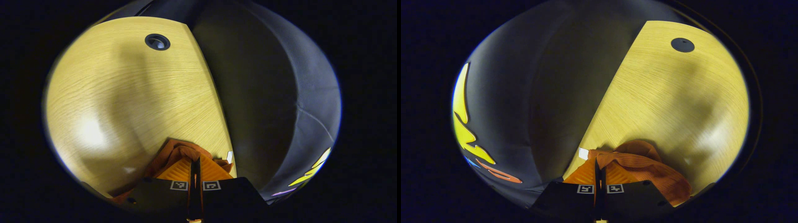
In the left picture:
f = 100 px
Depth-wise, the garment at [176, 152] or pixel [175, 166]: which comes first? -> Pixel [175, 166]
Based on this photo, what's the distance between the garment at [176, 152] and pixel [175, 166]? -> Approx. 2.8 cm
